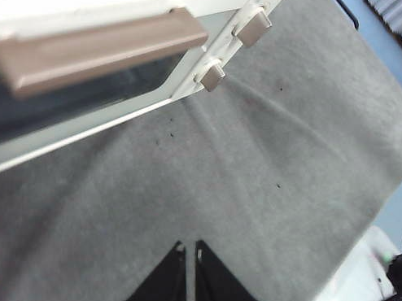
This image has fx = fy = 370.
**Question:** Quick one: depth of the oven at (88, 1) (millimeters)? Return JSON.
**Answer:** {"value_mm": 194}

**Question:** What's the range from the camera to the spot at (42, 24) (millimeters)? Return JSON.
**Answer:** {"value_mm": 181}

**Question:** How far back from the spot at (189, 189) is the spot at (269, 113) along the optical axis (millimeters)? Return JSON.
**Answer:** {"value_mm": 143}

**Question:** How far does the camera sit from the spot at (331, 225) (millimeters)? Return JSON.
**Answer:** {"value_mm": 522}

**Question:** Is the spot at (237, 57) or is the spot at (176, 232) the farther one from the camera? Return JSON.
**Answer:** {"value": "spot at (237, 57)"}

**Question:** The spot at (66, 6) is how far from the camera (millimeters)? Return JSON.
**Answer:** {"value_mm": 185}

**Question:** Tell me how far it is between the spot at (269, 113) and the oven at (88, 1). (Unit: millimeters) Return JSON.
**Answer:** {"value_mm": 412}

